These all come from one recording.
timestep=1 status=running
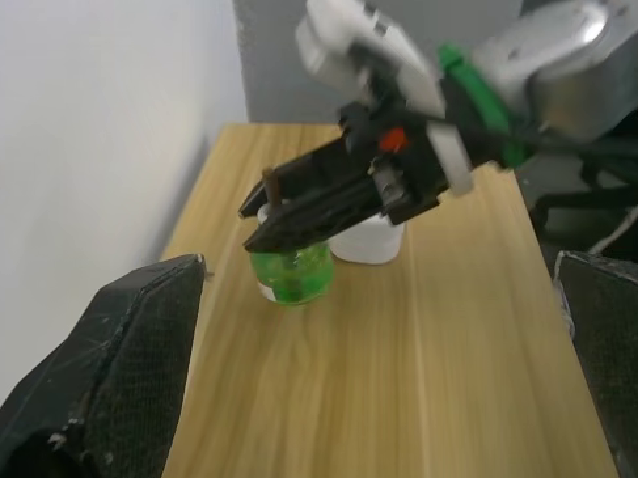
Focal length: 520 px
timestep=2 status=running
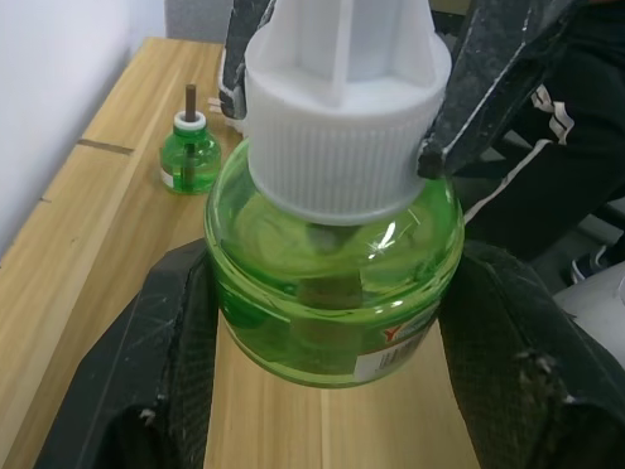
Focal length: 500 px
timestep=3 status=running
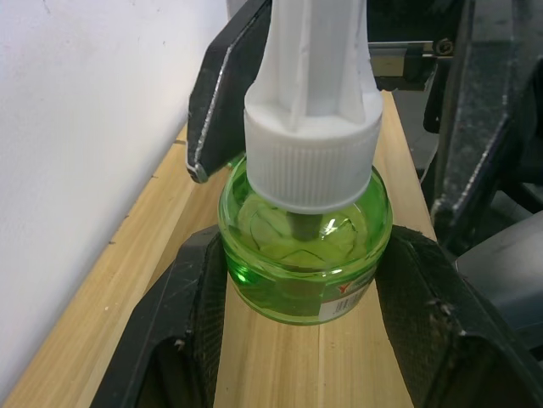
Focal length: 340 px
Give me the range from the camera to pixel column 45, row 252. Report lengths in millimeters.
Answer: Approximately 242 mm
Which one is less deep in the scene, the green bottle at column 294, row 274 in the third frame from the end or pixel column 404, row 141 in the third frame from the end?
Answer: Pixel column 404, row 141 in the third frame from the end
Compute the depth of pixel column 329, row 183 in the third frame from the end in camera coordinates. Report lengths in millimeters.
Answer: Approximately 261 mm
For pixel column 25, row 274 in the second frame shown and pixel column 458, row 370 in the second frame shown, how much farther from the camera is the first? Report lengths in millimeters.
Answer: Approximately 196 mm
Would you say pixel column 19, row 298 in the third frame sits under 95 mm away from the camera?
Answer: Nope
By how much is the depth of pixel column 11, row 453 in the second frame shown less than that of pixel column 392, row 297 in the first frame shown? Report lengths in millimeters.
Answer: 151 mm
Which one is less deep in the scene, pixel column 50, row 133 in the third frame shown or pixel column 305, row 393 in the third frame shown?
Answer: Pixel column 305, row 393 in the third frame shown
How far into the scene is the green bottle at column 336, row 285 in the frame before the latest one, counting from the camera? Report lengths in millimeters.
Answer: Approximately 72 mm
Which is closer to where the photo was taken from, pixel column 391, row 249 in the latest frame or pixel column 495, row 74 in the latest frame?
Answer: Pixel column 495, row 74 in the latest frame
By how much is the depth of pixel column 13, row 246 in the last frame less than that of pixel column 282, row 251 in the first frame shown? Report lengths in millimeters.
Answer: 69 mm
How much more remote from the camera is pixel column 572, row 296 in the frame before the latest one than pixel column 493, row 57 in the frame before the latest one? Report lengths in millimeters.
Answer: Approximately 334 mm
